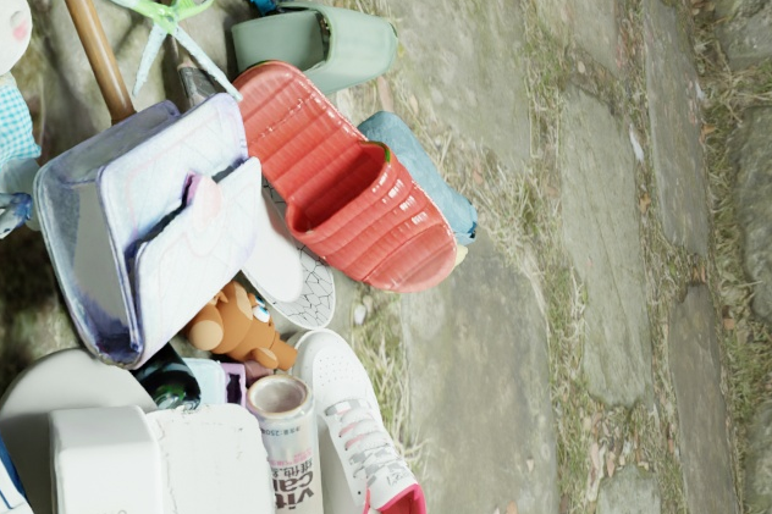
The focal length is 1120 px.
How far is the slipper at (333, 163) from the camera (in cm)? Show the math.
Edge pixels: (235, 82), (453, 270)
Physical size across the line of sight ≈ 23.1 cm
Size in the image = √((453 - 235)² + (270 - 82)²) = 288 px
Depth = focal length × physical size / size in the image = 1120 × 23.1 / 288 = 89.8 cm
